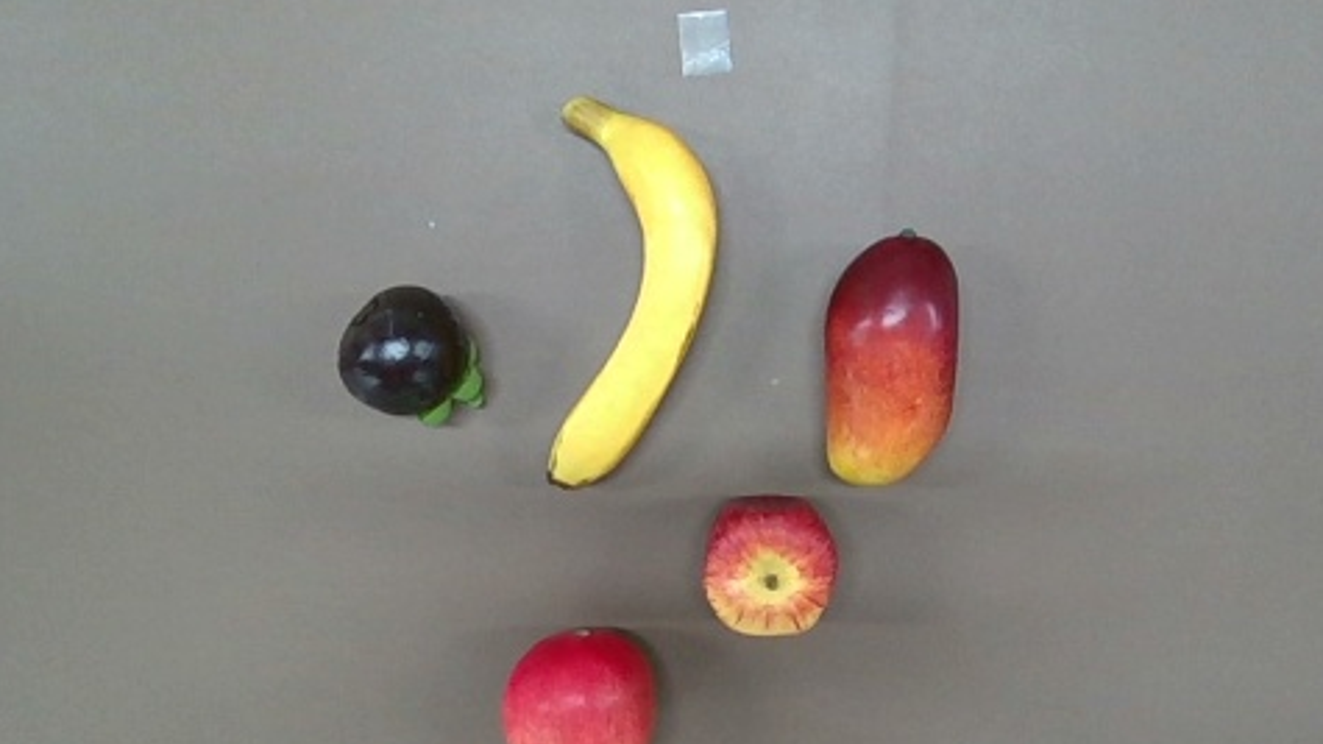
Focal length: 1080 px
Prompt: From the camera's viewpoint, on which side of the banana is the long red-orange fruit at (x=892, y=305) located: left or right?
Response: right

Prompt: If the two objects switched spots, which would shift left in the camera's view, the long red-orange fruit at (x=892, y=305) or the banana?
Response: the long red-orange fruit

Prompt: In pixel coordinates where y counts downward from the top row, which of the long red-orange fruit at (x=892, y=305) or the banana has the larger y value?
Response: the long red-orange fruit

